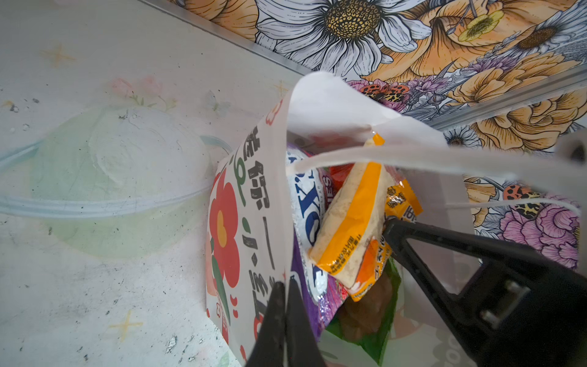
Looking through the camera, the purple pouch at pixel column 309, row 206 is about 13.3 centimeters away.
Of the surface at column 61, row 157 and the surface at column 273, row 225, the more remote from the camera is the surface at column 61, row 157.
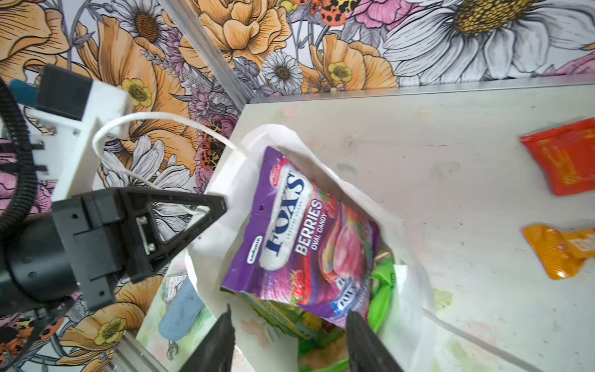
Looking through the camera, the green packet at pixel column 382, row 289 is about 22.5 centimeters away.
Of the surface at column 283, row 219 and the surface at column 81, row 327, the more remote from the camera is the surface at column 81, row 327.
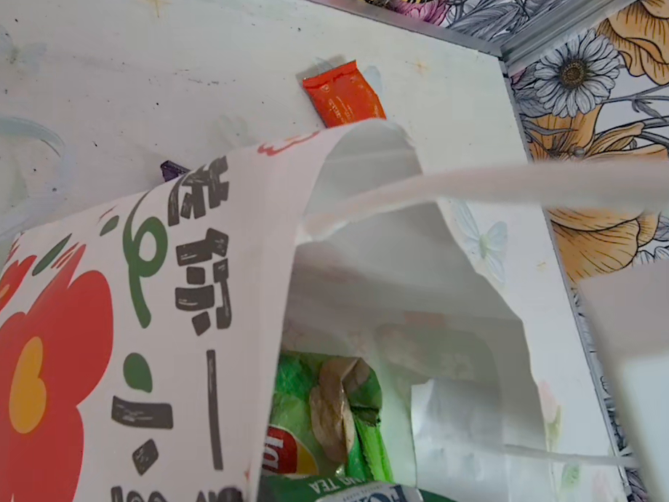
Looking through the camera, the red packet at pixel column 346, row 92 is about 55.3 centimeters away.
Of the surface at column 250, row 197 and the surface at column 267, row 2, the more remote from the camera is the surface at column 267, row 2.
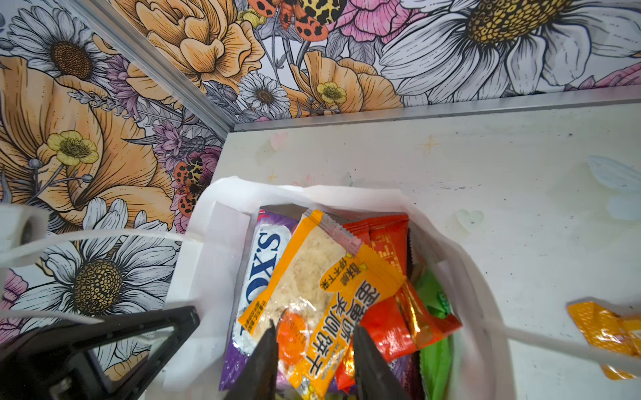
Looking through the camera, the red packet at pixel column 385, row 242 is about 14.4 centimeters away.
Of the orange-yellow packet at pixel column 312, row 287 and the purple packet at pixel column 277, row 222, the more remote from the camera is the purple packet.
